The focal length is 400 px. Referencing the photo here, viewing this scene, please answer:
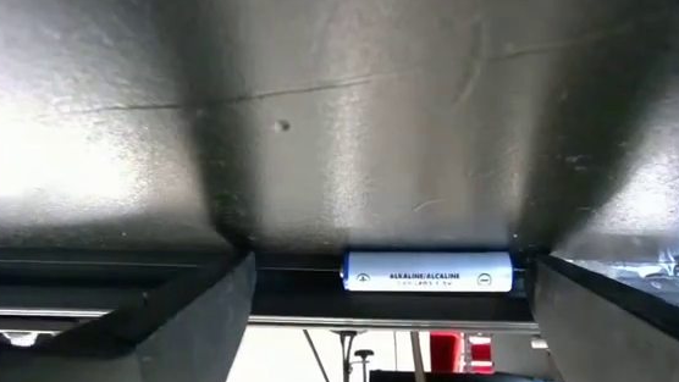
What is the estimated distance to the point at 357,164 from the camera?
0.211 feet

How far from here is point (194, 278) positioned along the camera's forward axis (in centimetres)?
8.3

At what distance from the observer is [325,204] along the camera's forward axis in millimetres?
80

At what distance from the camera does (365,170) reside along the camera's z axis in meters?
0.07

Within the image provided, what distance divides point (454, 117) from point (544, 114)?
1.1 cm

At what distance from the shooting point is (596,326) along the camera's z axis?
76 mm

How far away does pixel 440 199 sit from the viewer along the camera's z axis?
0.08m

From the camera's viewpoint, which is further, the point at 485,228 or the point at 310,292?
the point at 310,292

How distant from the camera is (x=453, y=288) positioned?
0.342 feet

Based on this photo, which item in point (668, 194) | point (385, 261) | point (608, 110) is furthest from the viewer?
point (385, 261)

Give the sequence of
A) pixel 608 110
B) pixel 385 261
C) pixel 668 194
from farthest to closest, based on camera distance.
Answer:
pixel 385 261 → pixel 668 194 → pixel 608 110

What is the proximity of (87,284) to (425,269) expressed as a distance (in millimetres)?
99

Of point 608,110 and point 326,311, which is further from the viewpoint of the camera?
point 326,311

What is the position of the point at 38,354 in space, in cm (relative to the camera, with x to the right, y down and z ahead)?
(-3.2, 1.8, 4.3)

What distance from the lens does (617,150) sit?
59mm

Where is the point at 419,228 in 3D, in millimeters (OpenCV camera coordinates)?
(19, 9, 91)

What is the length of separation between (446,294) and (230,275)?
0.06m

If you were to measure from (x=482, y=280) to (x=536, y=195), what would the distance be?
38 mm

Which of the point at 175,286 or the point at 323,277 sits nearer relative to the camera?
the point at 175,286

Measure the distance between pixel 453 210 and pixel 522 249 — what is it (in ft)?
0.12

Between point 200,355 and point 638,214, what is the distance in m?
0.10

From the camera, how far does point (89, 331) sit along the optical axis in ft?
0.21

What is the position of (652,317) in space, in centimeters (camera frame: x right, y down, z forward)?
(5.4, 2.2, 6.5)
